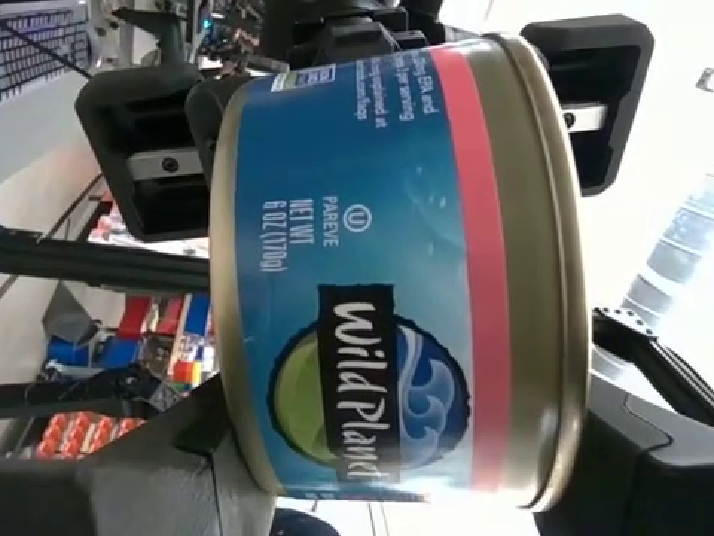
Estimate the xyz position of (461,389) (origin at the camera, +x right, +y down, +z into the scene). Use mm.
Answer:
(14, 16, 65)

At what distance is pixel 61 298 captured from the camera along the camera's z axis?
3.243 m

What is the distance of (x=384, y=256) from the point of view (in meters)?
0.064

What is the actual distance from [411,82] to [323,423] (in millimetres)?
51

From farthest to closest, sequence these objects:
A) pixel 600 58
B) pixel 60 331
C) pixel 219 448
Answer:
pixel 60 331
pixel 600 58
pixel 219 448

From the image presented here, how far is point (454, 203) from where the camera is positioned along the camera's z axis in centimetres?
6.4

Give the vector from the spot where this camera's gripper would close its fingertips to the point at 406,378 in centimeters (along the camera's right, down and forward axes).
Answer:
(0.0, -0.5, -4.4)

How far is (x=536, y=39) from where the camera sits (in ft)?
0.516

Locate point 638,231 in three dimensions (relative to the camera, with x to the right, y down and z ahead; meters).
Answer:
(1.389, -0.179, 2.412)

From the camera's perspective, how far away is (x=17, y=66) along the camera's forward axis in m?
0.804

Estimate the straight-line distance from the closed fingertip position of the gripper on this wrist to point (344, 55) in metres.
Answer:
0.112

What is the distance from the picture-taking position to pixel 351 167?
6.5 cm

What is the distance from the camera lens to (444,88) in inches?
2.73

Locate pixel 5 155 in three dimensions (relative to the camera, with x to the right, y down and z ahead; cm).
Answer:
(-63.8, -20.4, 84.4)

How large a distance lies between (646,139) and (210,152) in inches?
109.27

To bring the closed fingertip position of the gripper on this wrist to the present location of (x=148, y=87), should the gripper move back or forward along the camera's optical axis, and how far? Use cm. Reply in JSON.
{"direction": "forward", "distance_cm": 5.2}

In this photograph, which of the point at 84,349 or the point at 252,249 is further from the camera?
the point at 84,349

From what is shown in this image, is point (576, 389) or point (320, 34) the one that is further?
point (320, 34)

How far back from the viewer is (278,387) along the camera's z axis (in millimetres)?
66

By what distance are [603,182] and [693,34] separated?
269.5 cm

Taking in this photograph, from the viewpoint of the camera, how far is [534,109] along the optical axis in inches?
2.60

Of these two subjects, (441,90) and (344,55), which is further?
(344,55)

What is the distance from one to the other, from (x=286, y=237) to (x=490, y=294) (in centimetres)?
2.8

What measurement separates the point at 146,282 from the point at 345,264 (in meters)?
0.495

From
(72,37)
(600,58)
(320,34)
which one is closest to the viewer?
(600,58)

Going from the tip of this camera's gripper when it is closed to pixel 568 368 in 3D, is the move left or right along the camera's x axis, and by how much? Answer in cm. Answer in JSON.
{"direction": "right", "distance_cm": 2.1}
